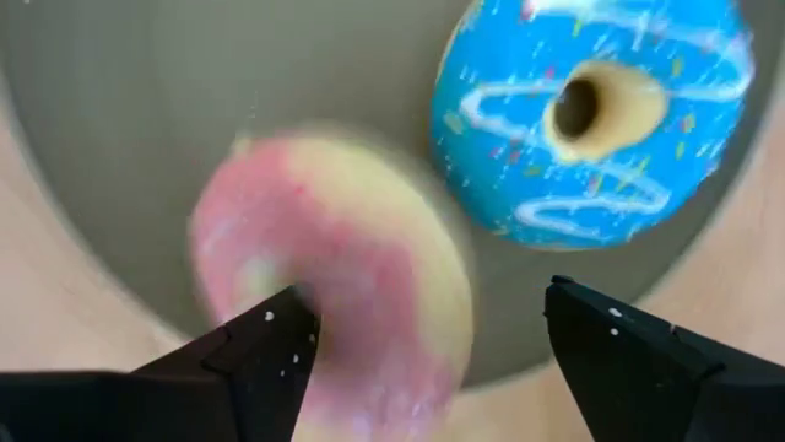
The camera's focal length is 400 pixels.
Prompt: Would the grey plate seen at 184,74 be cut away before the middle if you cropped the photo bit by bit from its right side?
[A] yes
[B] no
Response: B

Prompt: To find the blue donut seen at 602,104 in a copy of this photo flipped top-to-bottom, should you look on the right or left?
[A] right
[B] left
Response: A

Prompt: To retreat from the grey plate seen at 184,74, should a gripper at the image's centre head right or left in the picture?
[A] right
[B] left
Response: A

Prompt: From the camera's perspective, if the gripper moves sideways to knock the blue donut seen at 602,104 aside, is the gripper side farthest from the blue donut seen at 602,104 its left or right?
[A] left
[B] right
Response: A

